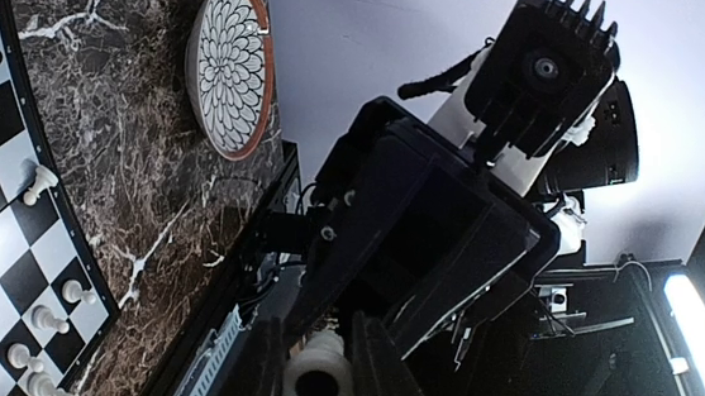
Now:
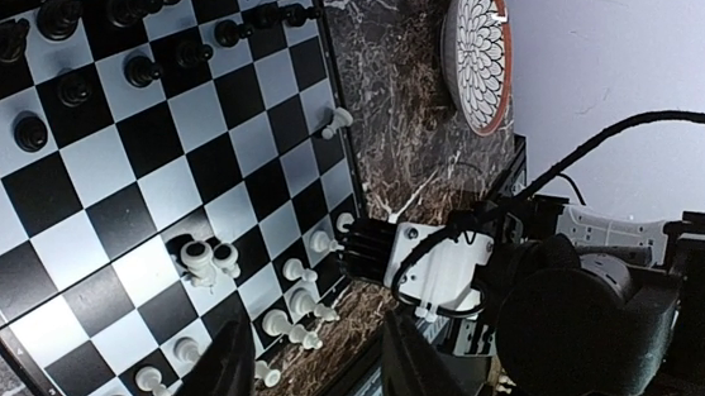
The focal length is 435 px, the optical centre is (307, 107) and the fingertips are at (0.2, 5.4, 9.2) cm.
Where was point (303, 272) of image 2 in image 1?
[28, 360]
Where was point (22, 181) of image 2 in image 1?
out of view
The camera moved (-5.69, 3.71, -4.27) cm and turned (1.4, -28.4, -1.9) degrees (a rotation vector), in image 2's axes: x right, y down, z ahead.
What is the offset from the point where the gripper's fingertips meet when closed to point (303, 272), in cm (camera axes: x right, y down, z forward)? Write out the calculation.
Same point in image 1: (28, 360)
Lens distortion: too large to triangulate
Estimated depth ≈ 28.4 cm
Right of the camera ≈ -0.3 cm
Down from the camera ≈ 11.3 cm
Offset = (right, down, depth) − fingertips = (-0.3, 11.3, 28.4) − (0.2, 5.4, 9.2) = (-0.5, 5.9, 19.2) cm
Between the fingers? no
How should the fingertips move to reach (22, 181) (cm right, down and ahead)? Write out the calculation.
Same point in image 1: out of view, so can't triangulate
Estimated depth ≈ 16.4 cm
Right of the camera ≈ -12.8 cm
Down from the camera ≈ 3.3 cm
Offset = (right, down, depth) − fingertips = (-12.8, 3.3, 16.4) − (0.2, 5.4, 9.2) = (-13.0, -2.1, 7.2) cm
Between the fingers? no
